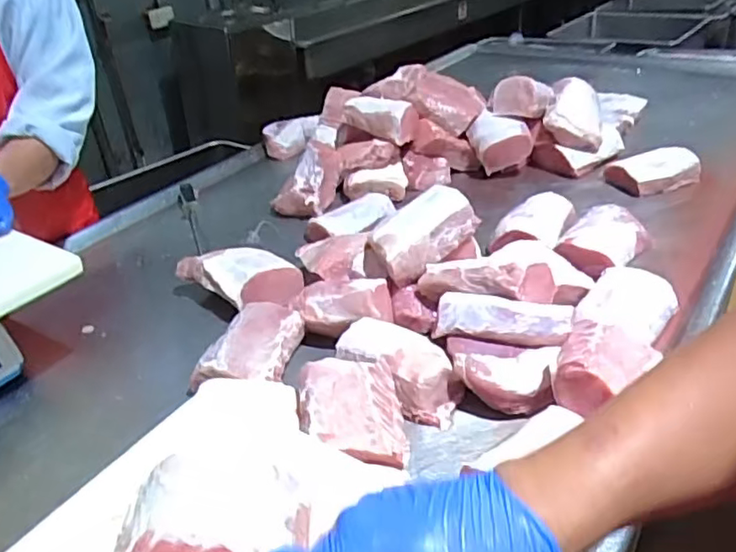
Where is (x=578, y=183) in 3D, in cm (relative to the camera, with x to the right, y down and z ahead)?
(45.4, -19.9, 133.5)

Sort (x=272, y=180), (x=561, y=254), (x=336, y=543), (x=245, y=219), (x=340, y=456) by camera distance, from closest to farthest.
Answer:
1. (x=336, y=543)
2. (x=340, y=456)
3. (x=561, y=254)
4. (x=245, y=219)
5. (x=272, y=180)

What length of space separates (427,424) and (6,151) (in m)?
0.842

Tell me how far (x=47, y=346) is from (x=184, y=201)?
496mm

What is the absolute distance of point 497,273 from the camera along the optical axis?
829 mm

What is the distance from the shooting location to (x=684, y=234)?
112.0 cm

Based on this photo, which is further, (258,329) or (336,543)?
(258,329)

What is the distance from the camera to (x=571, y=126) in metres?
1.343

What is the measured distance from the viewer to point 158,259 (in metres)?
1.241

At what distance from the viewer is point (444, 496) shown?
31.1 centimetres

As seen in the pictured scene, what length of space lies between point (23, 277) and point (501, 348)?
2.200 feet

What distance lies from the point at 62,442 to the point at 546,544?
2.493 ft

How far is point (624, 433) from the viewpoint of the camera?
311mm

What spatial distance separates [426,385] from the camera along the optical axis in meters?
0.750

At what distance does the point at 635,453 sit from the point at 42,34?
1220 millimetres

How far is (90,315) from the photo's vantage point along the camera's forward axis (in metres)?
1.085

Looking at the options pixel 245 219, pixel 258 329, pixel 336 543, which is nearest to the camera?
pixel 336 543

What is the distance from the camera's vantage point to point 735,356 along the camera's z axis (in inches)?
13.09

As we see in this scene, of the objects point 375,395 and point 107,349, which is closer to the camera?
point 375,395

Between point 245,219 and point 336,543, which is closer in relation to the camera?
point 336,543

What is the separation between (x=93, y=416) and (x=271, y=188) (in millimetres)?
737

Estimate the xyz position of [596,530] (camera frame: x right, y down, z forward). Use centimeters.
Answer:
(10.8, 12.0, 29.2)

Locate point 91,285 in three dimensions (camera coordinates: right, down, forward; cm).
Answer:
(-52.8, 1.8, 117.8)
